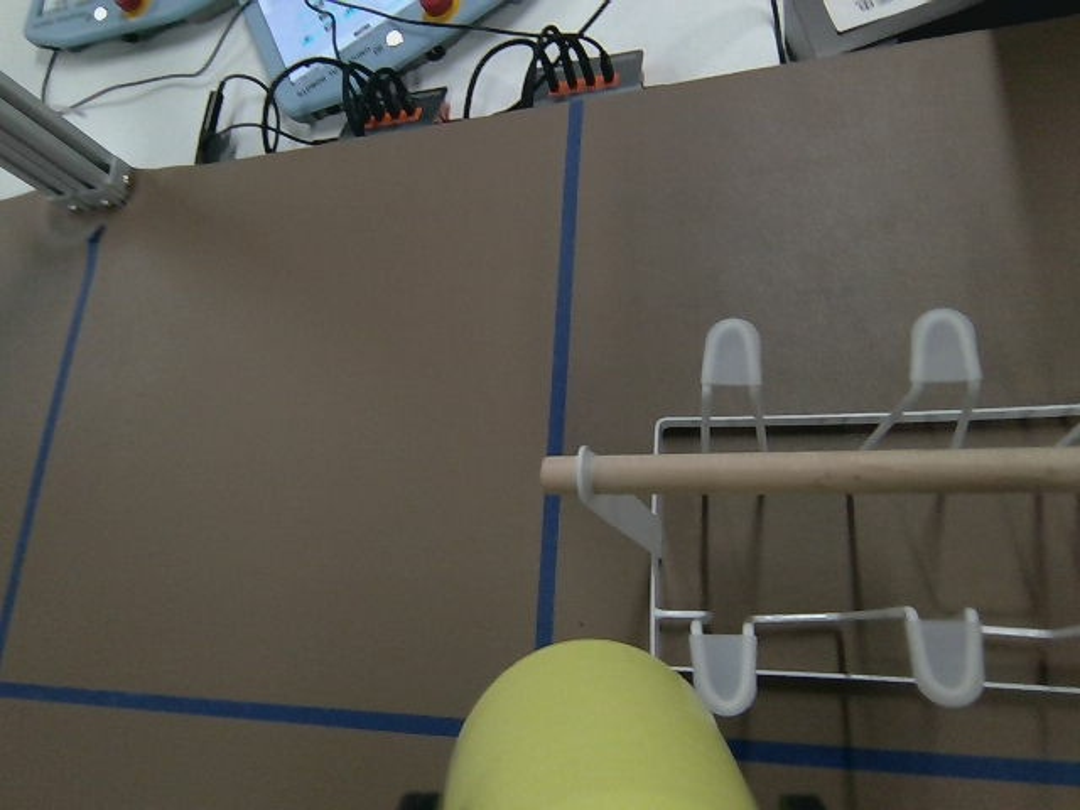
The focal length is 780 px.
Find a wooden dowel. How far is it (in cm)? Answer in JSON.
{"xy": [1009, 468], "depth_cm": 22.1}
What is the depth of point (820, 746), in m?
0.368
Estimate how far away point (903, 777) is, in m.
0.354
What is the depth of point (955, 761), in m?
0.350
